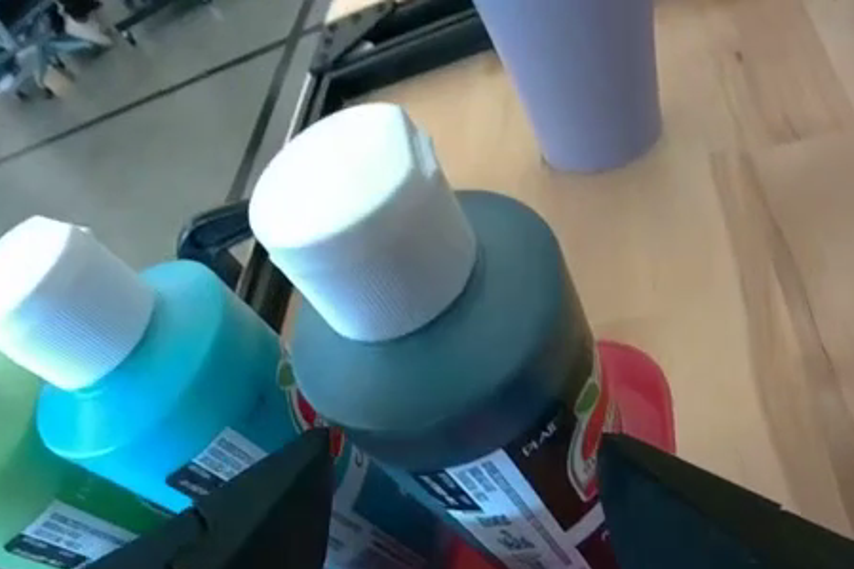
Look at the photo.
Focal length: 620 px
Is 5 cm more than the distance from the fingertips to the upright dark-green white-capped bottle at (451, 372)?

yes

